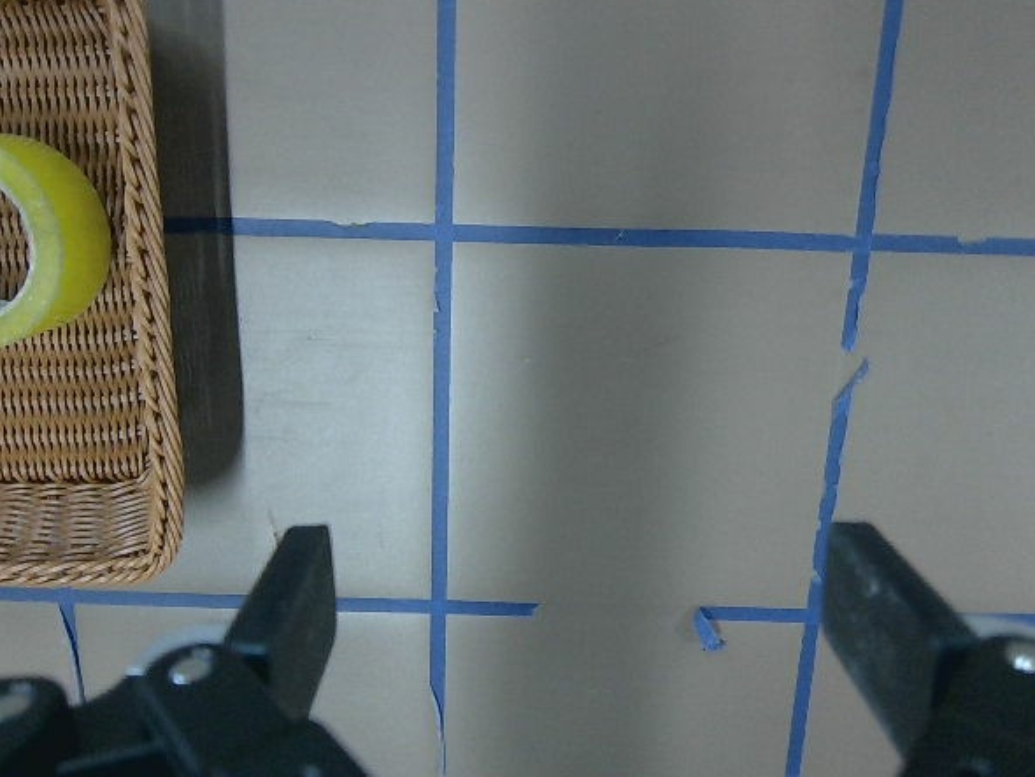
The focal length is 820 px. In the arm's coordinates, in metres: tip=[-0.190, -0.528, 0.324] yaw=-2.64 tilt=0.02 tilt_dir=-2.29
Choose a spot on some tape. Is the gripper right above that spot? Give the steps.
Tape: at (57, 202)
Where the gripper would land: (541, 310)
Error right in the picture ≈ -0.241 m
Error up in the picture ≈ 0.066 m
Picture right, in the arm's axes = (cos(yaw), sin(yaw)) = (cos(-2.64), sin(-2.64)) = (-0.877, -0.481)
Picture up, in the arm's axes = (-sin(yaw), cos(yaw)) = (0.481, -0.877)
Move = error right * picture right + error up * picture up = -0.241 * (-0.877, -0.481) + 0.066 * (0.481, -0.877) = (0.243, 0.058) m
New position = tip + move = (-0.190, -0.528) + (0.243, 0.058) = (0.053, -0.470) m
Distance to move = sqrt(0.243^2 + 0.058^2) = 0.250 m
Lined up (within 0.02 m)? 0.250 >= 0.02, so no
